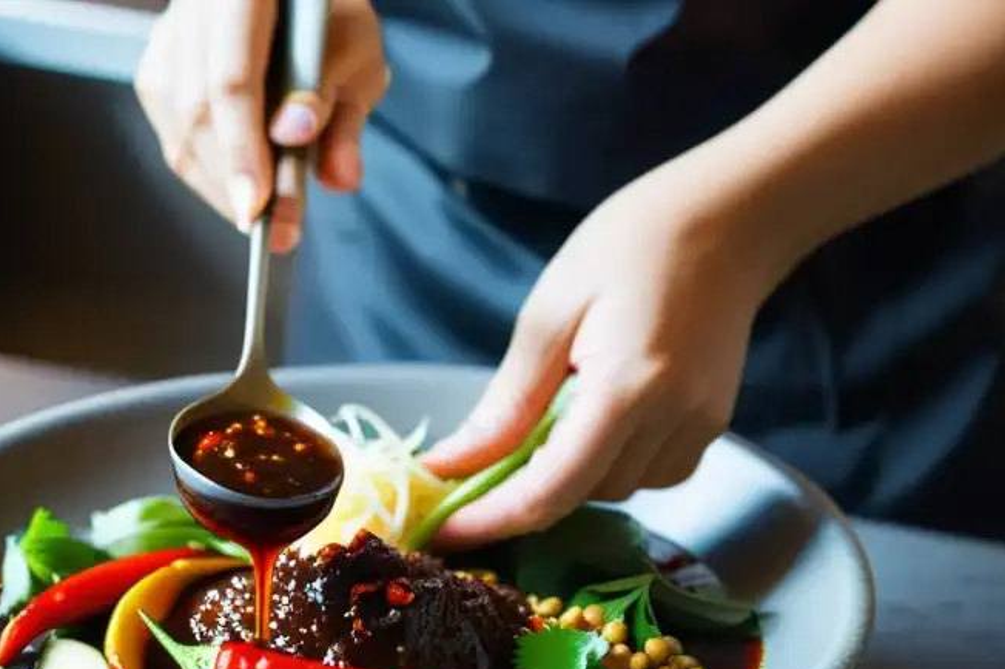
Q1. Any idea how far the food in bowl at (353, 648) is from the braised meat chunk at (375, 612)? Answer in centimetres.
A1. approx. 1.4 centimeters

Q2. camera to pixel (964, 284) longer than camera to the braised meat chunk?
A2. yes

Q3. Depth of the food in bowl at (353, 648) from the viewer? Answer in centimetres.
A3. approx. 95.1 centimeters

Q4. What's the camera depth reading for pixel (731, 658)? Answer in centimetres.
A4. approx. 99.9 centimeters

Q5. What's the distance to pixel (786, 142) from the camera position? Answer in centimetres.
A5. approx. 102.6 centimeters

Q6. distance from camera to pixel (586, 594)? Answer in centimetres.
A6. approx. 101.7 centimeters

